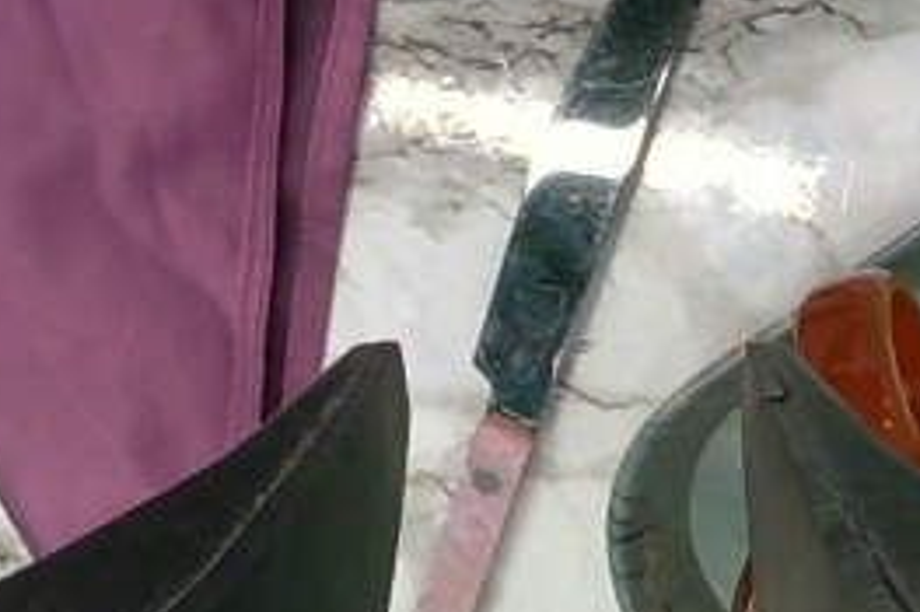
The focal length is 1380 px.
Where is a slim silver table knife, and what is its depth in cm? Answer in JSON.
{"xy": [589, 155], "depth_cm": 25.4}
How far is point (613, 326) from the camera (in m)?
0.26
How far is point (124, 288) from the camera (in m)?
0.30
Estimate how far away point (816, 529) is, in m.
0.10
